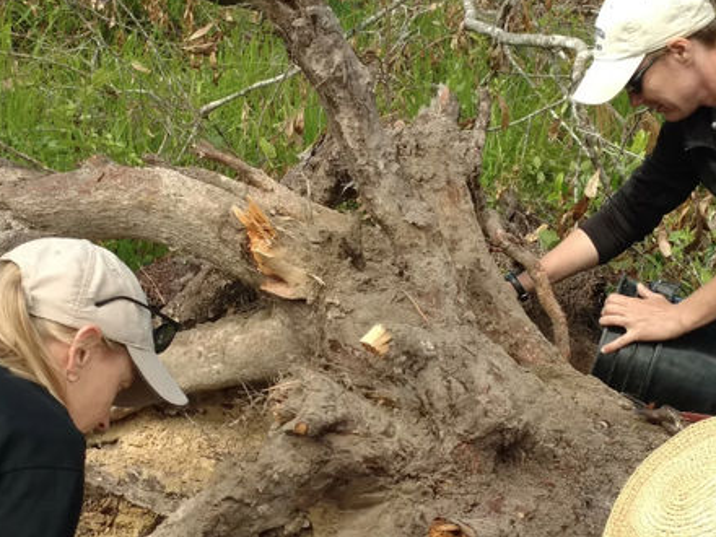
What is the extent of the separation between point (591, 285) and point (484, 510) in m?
1.26

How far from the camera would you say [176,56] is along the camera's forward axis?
4826 mm

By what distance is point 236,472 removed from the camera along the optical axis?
8.10 feet

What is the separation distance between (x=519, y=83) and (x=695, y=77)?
2115 mm

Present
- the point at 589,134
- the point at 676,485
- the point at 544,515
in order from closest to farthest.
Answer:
the point at 676,485 < the point at 544,515 < the point at 589,134

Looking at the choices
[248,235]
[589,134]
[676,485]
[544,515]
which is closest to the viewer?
[676,485]

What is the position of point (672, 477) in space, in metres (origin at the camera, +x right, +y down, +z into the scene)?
(0.40, 0.27, 1.53)

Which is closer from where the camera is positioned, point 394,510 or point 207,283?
point 394,510

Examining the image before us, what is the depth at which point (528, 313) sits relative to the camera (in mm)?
3371

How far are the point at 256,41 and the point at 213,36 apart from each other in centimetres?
34

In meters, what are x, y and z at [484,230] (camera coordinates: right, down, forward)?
(0.35, -0.10, 3.43)

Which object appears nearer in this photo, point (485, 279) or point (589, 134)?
point (485, 279)

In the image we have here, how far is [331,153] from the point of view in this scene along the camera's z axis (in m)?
3.38

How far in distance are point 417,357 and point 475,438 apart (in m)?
0.22

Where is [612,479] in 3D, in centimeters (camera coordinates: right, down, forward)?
(56, 46, 265)

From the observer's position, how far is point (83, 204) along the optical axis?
123 inches

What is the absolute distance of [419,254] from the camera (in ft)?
9.71

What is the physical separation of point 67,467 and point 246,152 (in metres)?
2.92

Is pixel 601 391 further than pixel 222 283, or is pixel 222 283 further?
pixel 222 283

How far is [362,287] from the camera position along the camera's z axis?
2.91 m

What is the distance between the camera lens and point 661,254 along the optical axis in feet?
13.1

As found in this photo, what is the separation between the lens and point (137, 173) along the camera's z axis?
3112 millimetres

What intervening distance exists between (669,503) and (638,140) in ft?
10.4
